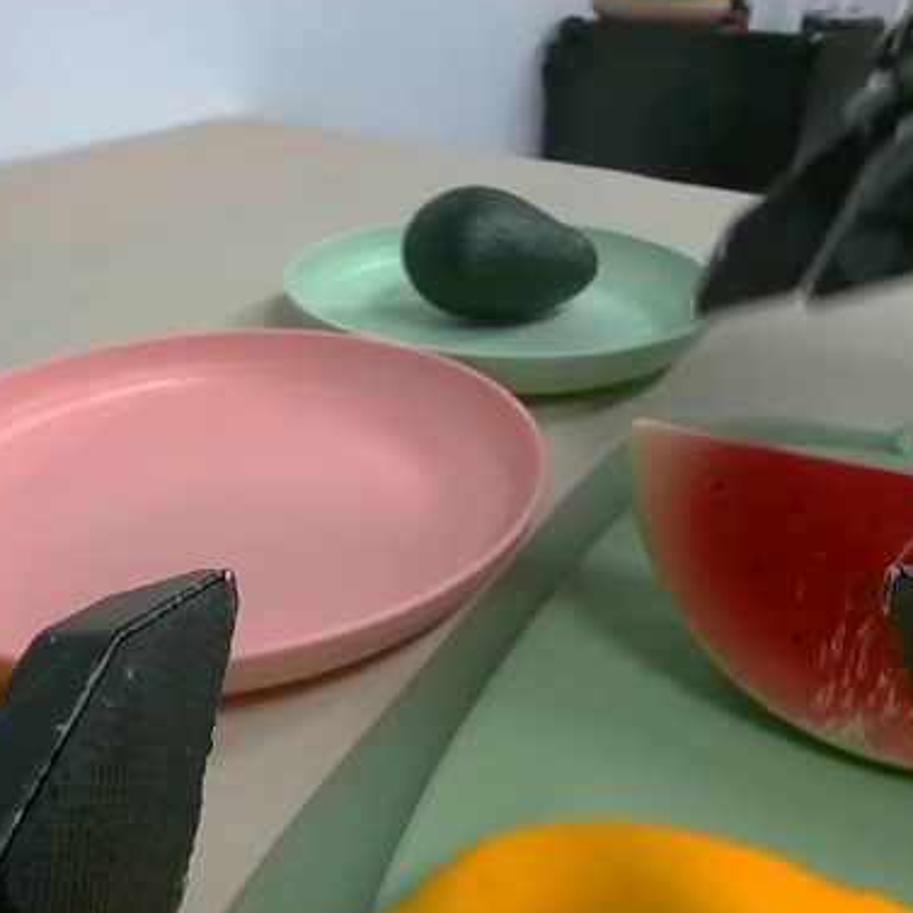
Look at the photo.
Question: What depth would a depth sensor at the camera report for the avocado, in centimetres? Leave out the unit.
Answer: 37.1

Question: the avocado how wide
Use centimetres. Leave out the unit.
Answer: 7.3

